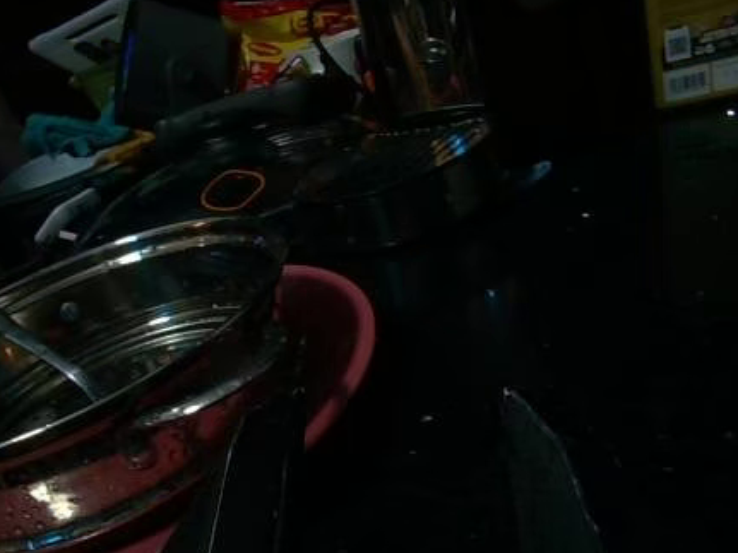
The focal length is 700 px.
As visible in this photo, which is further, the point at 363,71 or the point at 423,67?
the point at 363,71

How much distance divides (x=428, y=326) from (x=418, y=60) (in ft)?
0.658

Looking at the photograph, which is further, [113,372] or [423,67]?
[423,67]

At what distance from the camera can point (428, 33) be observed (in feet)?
1.332

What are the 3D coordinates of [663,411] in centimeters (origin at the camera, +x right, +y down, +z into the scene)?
(8.4, 3.9, 20.0)

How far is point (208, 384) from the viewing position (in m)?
0.185

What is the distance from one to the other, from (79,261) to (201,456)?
0.134 metres

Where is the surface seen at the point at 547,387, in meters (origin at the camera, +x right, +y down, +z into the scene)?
(0.058, 0.036, 0.226)

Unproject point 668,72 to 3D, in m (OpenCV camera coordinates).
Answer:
(0.185, -0.126, 0.438)

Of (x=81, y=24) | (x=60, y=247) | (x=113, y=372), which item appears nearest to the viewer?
(x=113, y=372)

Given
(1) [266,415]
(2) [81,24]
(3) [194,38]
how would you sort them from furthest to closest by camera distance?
(2) [81,24]
(3) [194,38]
(1) [266,415]

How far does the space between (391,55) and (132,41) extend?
1.293ft

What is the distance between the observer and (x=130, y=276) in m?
0.281

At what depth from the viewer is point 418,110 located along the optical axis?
435mm

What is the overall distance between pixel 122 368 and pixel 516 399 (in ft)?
0.650

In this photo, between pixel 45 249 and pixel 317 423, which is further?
pixel 45 249

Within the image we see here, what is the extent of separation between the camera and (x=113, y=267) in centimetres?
28.1

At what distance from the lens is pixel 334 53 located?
0.672m

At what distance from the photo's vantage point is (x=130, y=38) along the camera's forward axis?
2.360 feet

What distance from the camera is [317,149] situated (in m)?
0.567

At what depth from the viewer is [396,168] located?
38.2cm

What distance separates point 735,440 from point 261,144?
17.89 inches

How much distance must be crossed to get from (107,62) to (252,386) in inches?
37.46
